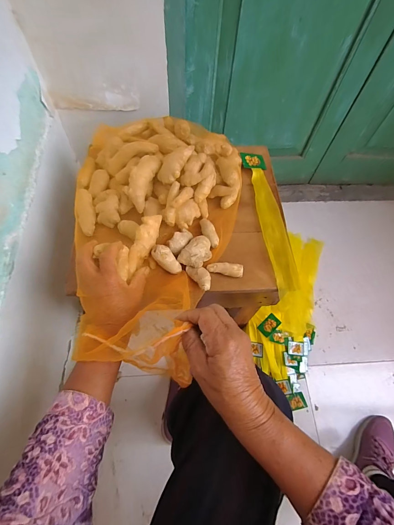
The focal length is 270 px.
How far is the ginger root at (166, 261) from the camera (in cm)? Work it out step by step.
Edges: (155, 245), (176, 274)
Real size ~ 6.0 cm
Size in the image = sqrt((176 - 155)**2 + (274 - 245)**2) = 36 px
Depth = focal length * real size / size in the image = 270 * 6.0 / 36 = 45.0 cm
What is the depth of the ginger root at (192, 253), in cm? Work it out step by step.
Edges: (207, 238), (182, 264)
Real size ~ 6.3 cm
Size in the image = sqrt((207 - 182)**2 + (264 - 238)**2) = 36 px
Depth = focal length * real size / size in the image = 270 * 6.3 / 36 = 47.2 cm
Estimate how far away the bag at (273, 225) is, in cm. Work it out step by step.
Edges: (252, 154), (290, 291)
Real size ~ 29.6 cm
Size in the image = sqrt((290 - 252)**2 + (291 - 154)**2) = 142 px
Depth = focal length * real size / size in the image = 270 * 29.6 / 142 = 56.3 cm
